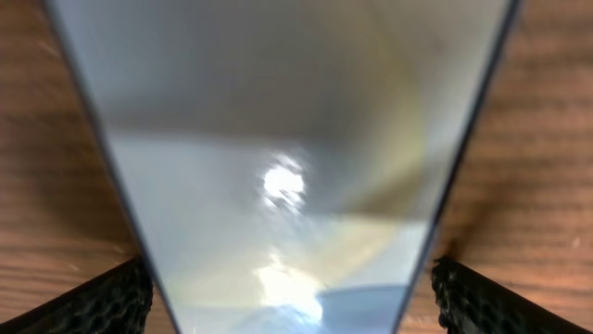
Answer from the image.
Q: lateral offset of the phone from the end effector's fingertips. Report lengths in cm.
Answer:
0.2 cm to the left
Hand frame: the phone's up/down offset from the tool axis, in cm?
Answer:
5.5 cm up
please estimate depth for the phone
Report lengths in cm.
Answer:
6.4 cm
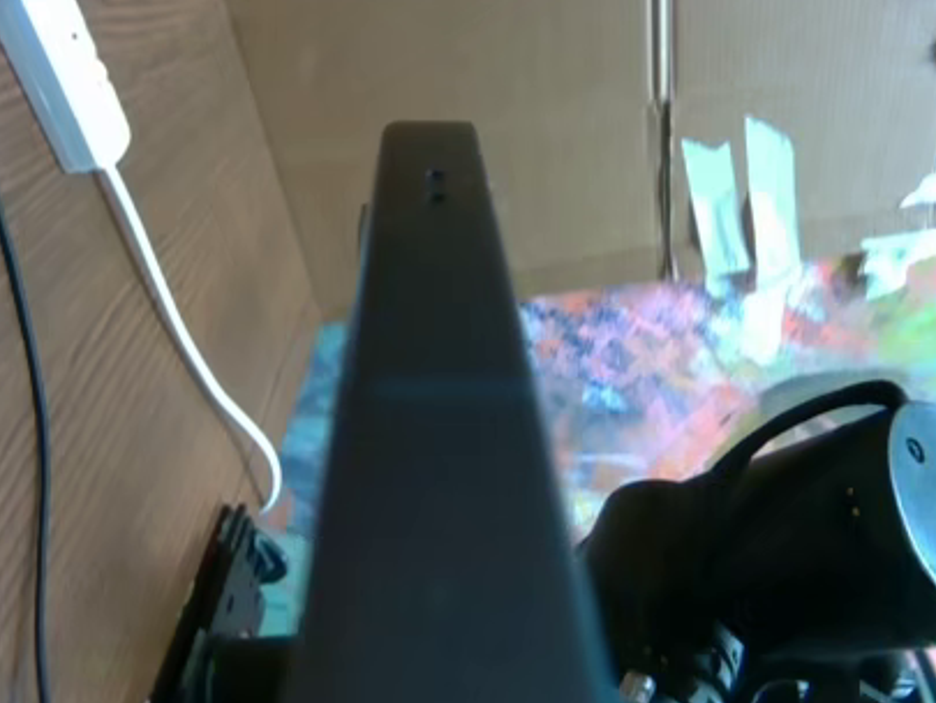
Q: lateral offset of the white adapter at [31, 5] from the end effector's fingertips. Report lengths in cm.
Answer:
22.1 cm to the left
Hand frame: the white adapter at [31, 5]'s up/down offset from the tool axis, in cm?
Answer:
8.1 cm up
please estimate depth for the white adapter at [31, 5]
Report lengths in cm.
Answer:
40.5 cm
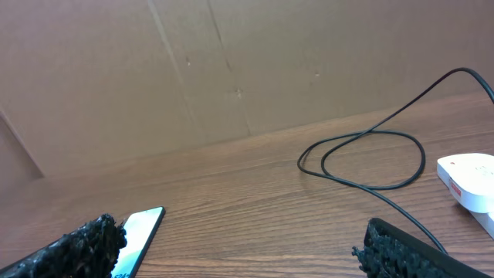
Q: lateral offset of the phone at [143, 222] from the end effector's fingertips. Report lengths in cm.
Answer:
18.4 cm to the left
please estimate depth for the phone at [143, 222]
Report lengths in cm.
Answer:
44.5 cm
